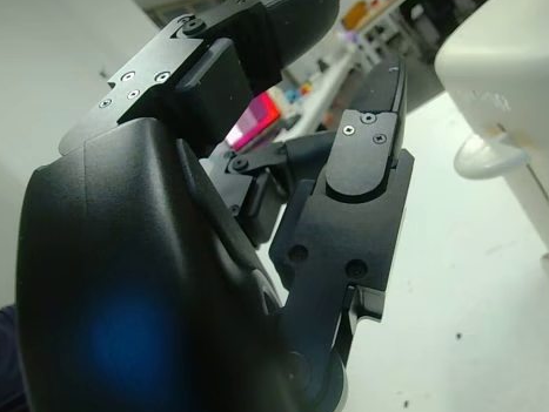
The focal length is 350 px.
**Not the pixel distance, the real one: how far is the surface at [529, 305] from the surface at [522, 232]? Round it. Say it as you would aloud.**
seven centimetres

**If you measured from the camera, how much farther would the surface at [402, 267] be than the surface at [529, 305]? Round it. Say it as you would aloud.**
twelve centimetres

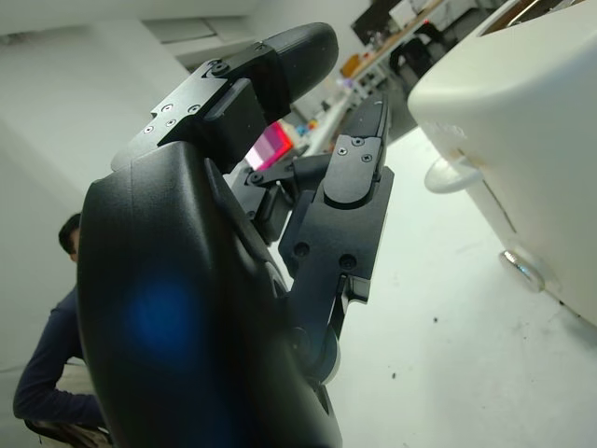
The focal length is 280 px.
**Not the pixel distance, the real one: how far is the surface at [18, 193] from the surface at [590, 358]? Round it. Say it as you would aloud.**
two hundred thirty-eight centimetres

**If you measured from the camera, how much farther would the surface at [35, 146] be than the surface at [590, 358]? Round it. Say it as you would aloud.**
one hundred sixty-two centimetres

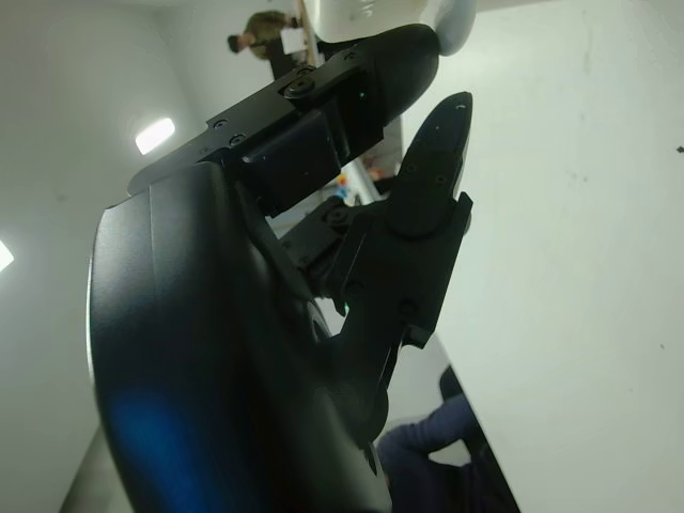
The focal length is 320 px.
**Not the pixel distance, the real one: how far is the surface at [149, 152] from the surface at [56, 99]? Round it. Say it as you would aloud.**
ninety-eight centimetres

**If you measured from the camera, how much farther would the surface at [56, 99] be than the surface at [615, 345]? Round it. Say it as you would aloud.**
two hundred thirty-two centimetres

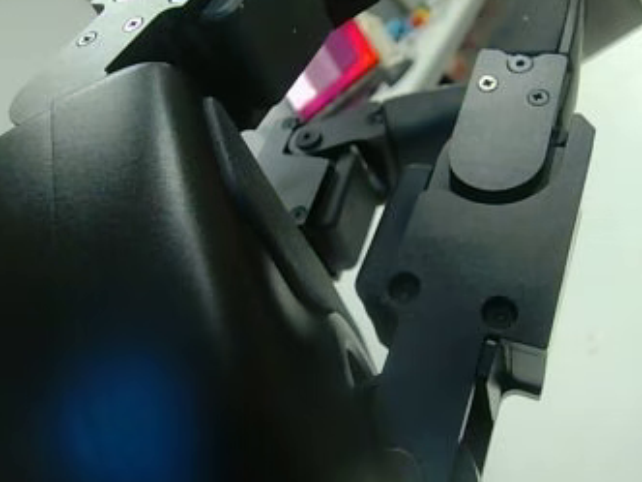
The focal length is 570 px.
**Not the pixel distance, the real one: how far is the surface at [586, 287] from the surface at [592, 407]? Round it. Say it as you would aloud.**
nine centimetres

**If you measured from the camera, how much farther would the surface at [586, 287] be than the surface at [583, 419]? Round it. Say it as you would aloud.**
six centimetres

